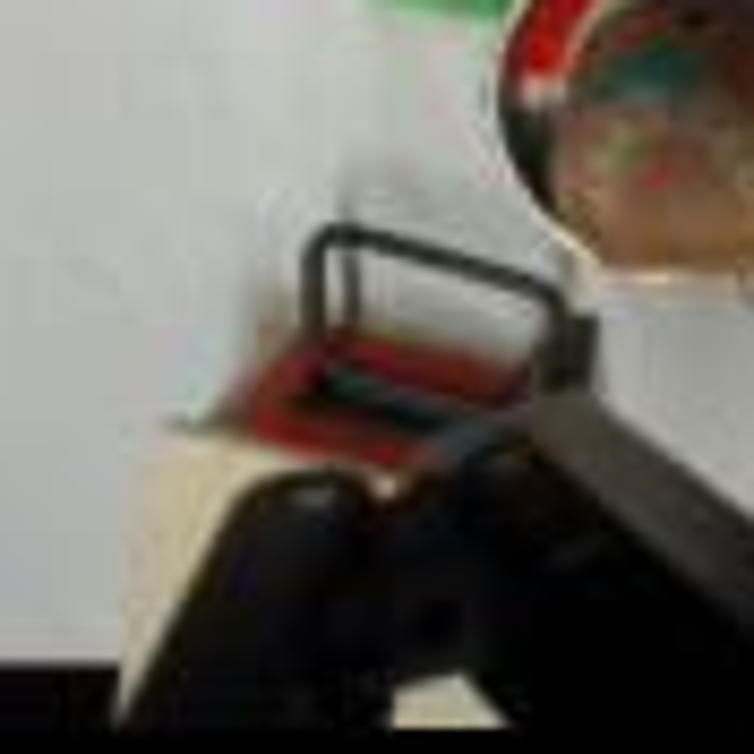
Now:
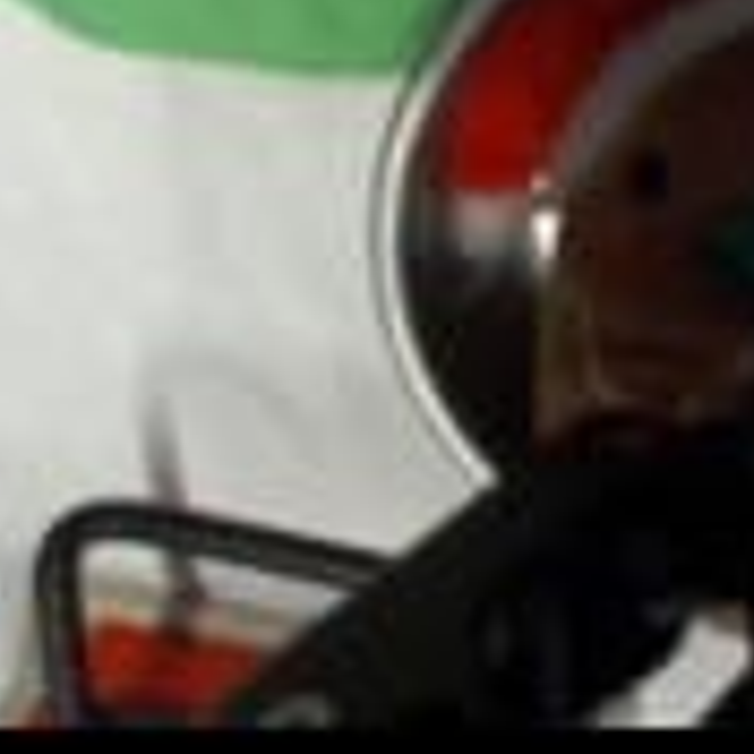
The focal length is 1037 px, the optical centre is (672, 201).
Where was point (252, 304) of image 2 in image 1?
[404, 137]
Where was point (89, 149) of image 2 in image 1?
[326, 49]
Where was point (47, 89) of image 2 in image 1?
[307, 16]
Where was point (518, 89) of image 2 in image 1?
[557, 20]
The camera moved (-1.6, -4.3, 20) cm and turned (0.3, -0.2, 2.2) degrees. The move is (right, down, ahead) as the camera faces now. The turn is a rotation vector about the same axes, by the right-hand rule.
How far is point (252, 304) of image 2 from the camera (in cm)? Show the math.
Match in image 1: (404, 137)
Lens distortion: small
Corrected for the turn = (404, 137) rotated by (-0.3, 0.2, -2.2) degrees = (406, 153)
Disparity in x = 406 - 252 = 154 px
Pixels from centre = 406 - 672 = -266 px
Depth = (focal length × move right - pixels from centre × move ahead) / disparity = (1037 × (-1.6) - (-266) × 20) / 154 = (-1659.2 - (-5320)) / 154 = 3660.8 / 154 = 23.8 cm
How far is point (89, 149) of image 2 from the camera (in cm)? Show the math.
Match in image 1: (326, 49)
Lens distortion: small
Corrected for the turn = (326, 49) rotated by (-0.3, 0.2, -2.2) degrees = (325, 68)
Disparity in x = 325 - 89 = 236 px
Pixels from centre = 325 - 672 = -347 px
Depth = (focal length × move right - pixels from centre × move ahead) / disparity = (1037 × (-1.6) - (-347) × 20) / 236 = (-1659.2 - (-6940)) / 236 = 5280.8 / 236 = 22.4 cm
